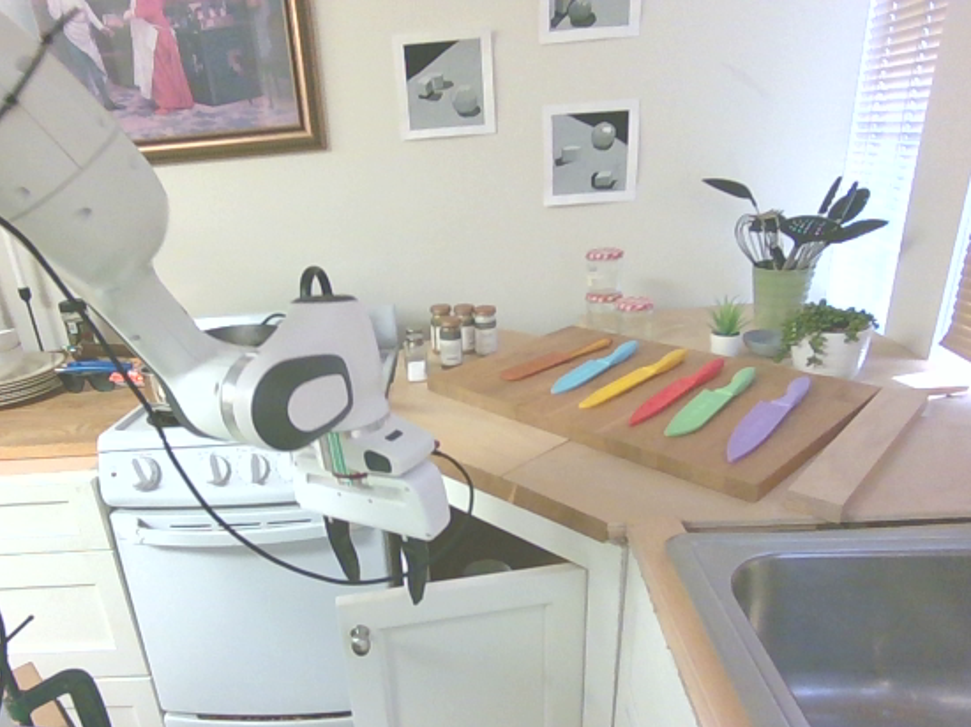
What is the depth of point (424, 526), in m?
0.705
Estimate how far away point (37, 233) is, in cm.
46.6
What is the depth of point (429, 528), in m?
0.704
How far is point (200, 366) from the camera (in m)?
0.668
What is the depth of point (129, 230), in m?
0.484
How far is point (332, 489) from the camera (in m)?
0.776
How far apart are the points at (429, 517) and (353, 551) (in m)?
0.163
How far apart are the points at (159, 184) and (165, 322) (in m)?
0.162
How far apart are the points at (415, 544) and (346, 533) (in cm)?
10.0
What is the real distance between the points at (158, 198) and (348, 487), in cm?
36.8
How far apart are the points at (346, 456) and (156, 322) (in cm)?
22.1
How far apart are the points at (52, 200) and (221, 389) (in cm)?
22.5
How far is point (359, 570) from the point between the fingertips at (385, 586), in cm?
4.2
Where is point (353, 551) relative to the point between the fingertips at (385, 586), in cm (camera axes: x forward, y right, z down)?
1.0, -3.8, -4.0
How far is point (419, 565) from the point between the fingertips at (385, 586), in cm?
6.8
